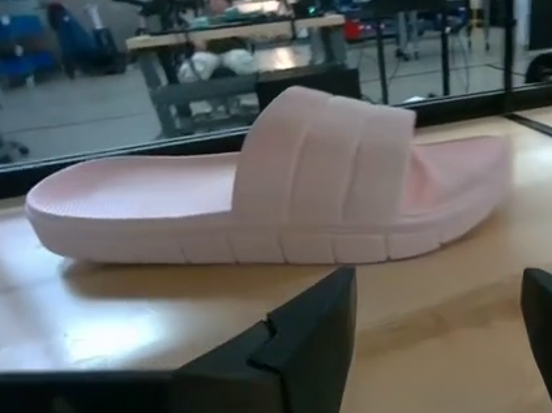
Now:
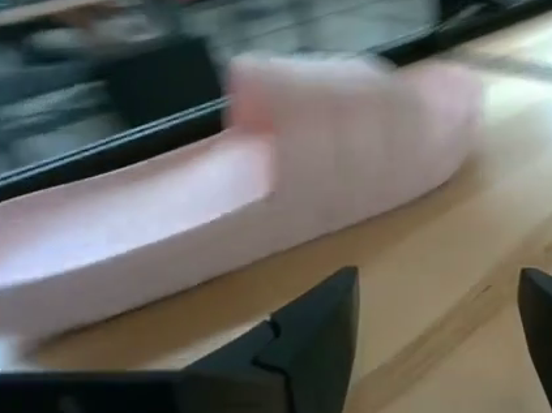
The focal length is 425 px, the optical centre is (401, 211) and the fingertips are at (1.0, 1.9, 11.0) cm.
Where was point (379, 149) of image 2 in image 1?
[342, 192]
